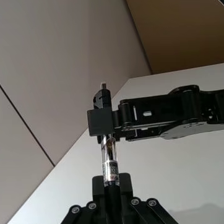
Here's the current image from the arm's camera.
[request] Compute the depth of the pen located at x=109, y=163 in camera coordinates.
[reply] 172 millimetres.
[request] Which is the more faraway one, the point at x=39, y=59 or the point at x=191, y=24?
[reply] The point at x=191, y=24.
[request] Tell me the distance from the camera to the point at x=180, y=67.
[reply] 853 millimetres.
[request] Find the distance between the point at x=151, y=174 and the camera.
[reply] 450 millimetres.
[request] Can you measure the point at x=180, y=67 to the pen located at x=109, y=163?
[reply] 747 millimetres.
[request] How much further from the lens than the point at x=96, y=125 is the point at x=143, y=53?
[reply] 732 millimetres.
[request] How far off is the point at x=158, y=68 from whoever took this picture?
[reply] 900 millimetres.
